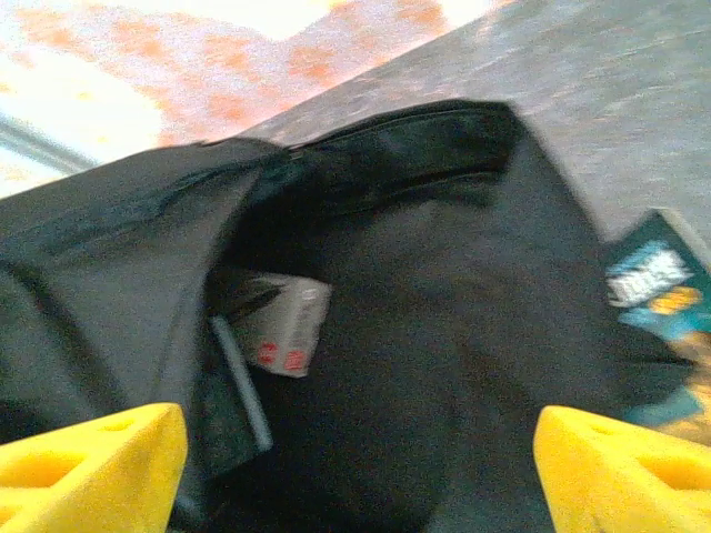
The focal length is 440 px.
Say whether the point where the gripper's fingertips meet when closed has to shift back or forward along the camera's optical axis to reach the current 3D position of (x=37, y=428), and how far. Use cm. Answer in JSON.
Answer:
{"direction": "forward", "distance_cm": 10.9}

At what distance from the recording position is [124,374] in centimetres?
21.1

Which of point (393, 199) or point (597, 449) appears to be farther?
point (393, 199)

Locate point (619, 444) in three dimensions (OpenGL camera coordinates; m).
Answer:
(0.044, -0.031, -0.073)

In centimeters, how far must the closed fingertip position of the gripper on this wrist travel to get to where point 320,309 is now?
22.8

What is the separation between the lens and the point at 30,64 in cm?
50.7

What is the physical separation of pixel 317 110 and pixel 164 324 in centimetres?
37.1

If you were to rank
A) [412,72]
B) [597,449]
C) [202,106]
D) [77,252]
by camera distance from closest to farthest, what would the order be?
[597,449] < [77,252] < [412,72] < [202,106]

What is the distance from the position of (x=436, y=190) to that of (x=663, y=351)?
17.4cm

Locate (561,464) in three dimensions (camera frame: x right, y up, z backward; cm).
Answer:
(3.9, -3.9, -8.3)

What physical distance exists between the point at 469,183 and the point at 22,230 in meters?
0.27

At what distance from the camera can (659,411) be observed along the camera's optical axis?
0.813 ft

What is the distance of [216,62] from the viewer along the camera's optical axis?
1.634ft

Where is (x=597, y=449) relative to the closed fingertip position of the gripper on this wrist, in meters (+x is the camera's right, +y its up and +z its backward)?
(0.039, 0.004, 0.022)

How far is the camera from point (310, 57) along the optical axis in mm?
487

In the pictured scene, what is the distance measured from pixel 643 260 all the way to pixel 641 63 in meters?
0.16

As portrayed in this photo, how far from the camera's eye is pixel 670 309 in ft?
0.84

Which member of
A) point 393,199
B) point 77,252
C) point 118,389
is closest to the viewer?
point 118,389

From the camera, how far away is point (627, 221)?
30.0cm

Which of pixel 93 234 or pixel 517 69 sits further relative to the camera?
pixel 517 69

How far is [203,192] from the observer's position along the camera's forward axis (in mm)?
261

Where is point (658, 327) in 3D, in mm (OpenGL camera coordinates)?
(179, -39, -258)

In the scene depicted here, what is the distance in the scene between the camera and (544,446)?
0.297ft

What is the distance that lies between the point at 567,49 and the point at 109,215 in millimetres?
372

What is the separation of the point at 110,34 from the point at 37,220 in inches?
13.76

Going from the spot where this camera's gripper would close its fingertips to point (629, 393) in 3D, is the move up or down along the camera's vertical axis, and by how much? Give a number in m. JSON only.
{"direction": "down", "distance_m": 0.043}

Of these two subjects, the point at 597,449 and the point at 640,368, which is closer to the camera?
the point at 597,449
